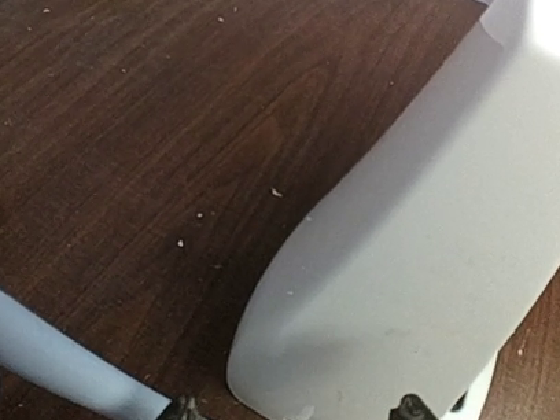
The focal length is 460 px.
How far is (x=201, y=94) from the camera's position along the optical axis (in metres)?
0.327

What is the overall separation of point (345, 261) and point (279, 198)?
175 millimetres

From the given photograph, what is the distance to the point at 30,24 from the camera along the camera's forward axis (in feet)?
1.187

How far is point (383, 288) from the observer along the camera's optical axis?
107 mm

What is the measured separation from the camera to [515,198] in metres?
0.077

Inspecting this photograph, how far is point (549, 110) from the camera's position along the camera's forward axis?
0.065 metres

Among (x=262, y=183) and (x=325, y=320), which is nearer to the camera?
(x=325, y=320)

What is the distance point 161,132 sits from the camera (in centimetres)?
30.1

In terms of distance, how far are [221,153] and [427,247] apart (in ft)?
0.718

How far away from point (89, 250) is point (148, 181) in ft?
0.189

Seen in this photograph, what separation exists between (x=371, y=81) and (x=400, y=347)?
0.280 m

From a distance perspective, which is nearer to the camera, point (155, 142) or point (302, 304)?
point (302, 304)

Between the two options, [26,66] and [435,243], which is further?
[26,66]

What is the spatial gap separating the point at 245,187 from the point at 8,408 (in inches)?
7.28

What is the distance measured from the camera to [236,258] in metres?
0.254

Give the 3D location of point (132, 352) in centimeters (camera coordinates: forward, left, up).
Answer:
(21.6, 7.3, -7.1)

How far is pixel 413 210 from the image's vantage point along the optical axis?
0.089 meters

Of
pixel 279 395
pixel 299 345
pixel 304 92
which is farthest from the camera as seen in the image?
pixel 304 92

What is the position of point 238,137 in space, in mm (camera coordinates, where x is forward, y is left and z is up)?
(305, 28, 48)

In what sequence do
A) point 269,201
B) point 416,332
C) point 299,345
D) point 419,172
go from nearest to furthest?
point 419,172
point 416,332
point 299,345
point 269,201

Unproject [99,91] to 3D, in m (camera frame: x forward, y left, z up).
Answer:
(0.317, 0.134, 0.086)

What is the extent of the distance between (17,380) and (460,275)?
212 mm

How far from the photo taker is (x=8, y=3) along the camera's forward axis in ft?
1.248
